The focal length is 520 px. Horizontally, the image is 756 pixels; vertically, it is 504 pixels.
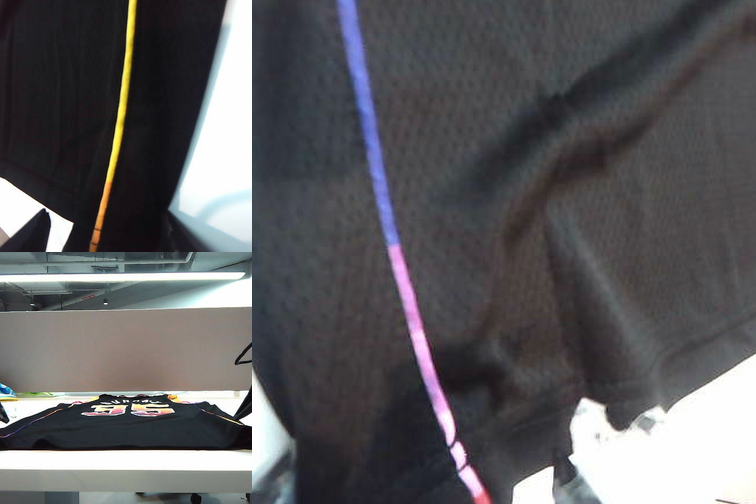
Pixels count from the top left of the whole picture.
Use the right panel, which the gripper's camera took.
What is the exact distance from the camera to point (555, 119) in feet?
0.458

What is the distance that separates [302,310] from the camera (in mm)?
97

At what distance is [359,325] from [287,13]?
0.059 m

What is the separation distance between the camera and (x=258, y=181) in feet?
0.300

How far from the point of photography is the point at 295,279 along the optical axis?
0.096 m

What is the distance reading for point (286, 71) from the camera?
0.305ft

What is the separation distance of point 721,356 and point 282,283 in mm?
176

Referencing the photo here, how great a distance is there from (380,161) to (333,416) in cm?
5.2

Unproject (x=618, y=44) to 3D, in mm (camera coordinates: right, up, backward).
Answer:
(33, 60, -155)

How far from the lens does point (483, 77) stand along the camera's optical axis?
0.122 meters

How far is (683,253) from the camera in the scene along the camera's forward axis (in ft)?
0.625

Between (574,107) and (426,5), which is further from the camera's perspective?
(574,107)

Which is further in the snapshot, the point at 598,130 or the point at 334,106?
the point at 598,130

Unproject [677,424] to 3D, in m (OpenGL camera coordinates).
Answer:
(0.063, -0.063, -0.195)

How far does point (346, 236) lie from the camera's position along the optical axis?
0.101 m

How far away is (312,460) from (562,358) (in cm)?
7.5

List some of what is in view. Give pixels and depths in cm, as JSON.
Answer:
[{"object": "jersey", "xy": [616, 152], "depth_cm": 15.9}]

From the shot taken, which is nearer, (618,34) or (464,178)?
(464,178)
